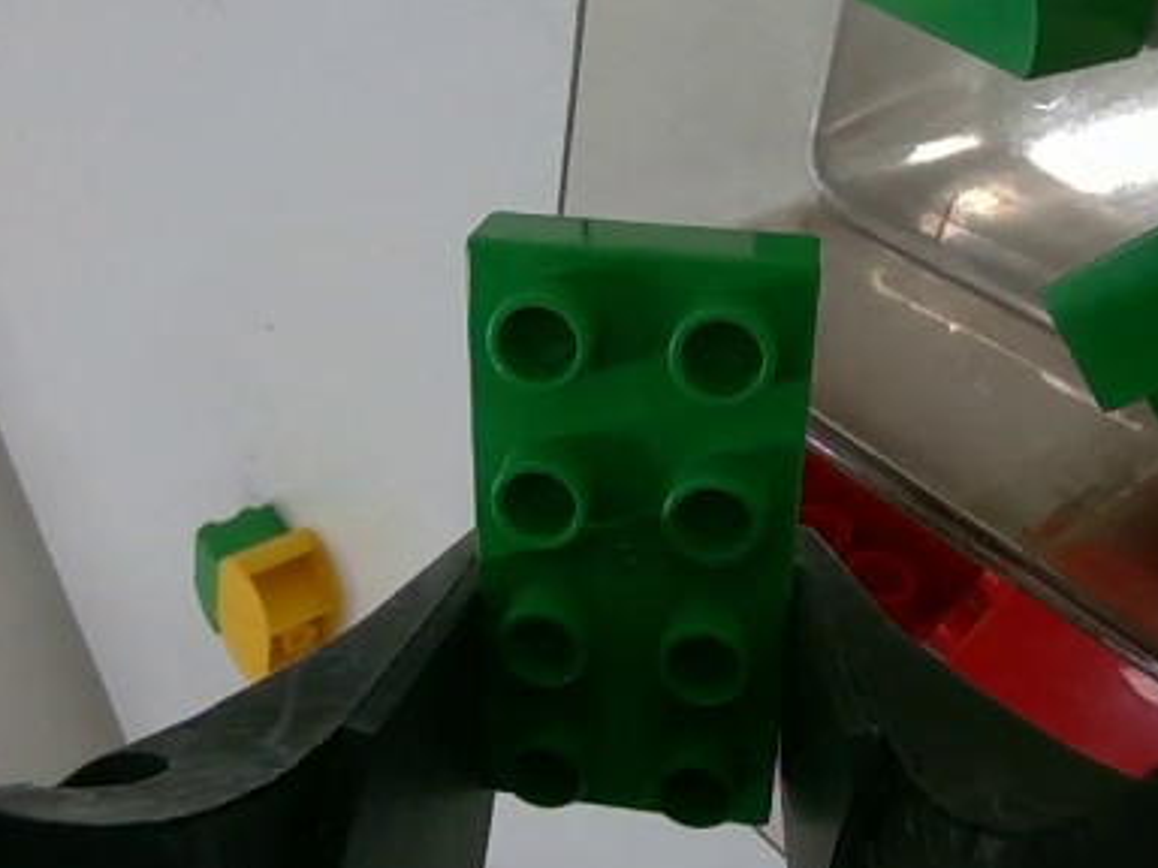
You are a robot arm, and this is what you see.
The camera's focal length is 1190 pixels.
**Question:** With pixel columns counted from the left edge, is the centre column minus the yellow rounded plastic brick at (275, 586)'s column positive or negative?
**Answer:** positive

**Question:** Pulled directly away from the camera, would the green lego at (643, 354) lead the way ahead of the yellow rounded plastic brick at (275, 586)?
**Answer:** no

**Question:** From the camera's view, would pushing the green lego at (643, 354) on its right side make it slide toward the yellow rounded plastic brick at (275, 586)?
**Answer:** yes

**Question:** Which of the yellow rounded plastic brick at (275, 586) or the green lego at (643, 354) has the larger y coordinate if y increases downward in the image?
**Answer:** the yellow rounded plastic brick

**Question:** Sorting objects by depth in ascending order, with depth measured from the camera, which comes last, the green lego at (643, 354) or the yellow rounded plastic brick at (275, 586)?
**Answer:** the yellow rounded plastic brick

